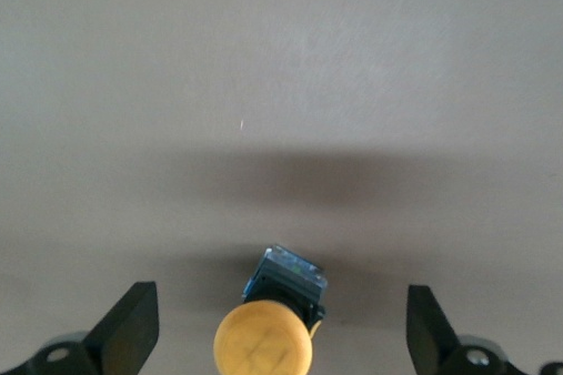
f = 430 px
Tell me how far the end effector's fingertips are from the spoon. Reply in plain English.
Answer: I can't answer that: there isn't a spoon in the photo.
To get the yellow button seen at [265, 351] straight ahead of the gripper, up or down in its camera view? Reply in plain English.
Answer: For the fingers to point right at the yellow button seen at [265, 351], the wrist-cam view says move down.
